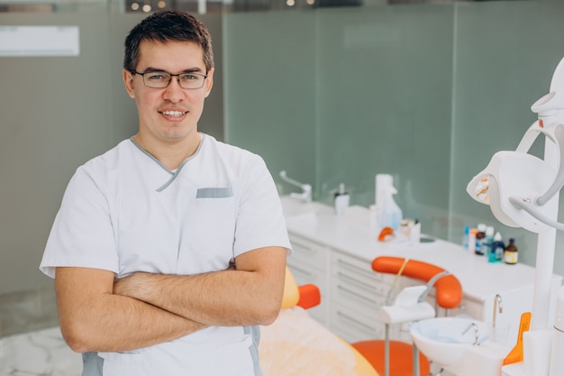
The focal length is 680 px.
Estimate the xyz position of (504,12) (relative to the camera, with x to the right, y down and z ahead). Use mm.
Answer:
(935, -737, 2865)

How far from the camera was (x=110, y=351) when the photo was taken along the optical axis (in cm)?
146

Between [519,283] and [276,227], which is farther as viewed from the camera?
[519,283]

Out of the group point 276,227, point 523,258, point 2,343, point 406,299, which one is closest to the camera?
point 276,227

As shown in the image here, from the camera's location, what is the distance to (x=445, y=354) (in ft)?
6.77

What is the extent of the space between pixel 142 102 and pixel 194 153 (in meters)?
0.17

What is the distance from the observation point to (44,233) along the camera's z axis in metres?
3.57

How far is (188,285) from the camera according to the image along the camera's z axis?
4.88 ft

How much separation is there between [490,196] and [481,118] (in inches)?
53.4

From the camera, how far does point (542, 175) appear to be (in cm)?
176

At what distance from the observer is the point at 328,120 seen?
4035mm

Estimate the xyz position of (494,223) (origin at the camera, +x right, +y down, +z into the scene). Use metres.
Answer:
(0.95, 0.16, 3.05)

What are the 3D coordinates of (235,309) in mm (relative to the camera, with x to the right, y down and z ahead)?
(-102, 266, 1496)

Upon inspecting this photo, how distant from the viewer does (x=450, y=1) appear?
10.2 ft

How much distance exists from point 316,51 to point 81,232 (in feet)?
9.07

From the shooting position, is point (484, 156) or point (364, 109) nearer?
point (484, 156)

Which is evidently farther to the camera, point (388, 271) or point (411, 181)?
point (411, 181)

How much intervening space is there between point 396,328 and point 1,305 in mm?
2084

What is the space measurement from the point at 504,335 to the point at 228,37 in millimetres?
2606

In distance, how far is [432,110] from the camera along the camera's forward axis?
3285mm

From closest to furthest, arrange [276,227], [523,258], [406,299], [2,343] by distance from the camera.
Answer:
[276,227], [406,299], [523,258], [2,343]

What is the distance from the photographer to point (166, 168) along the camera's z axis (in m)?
1.60

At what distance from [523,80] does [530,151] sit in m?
0.29
